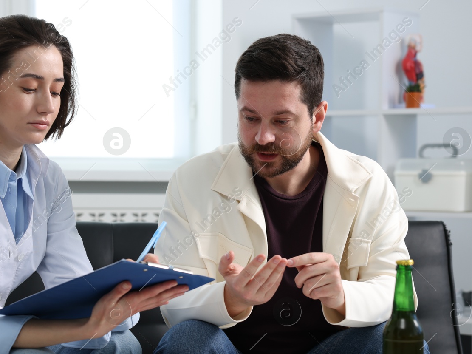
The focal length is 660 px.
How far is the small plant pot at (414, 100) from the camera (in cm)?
275.0
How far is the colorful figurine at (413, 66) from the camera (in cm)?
275.8
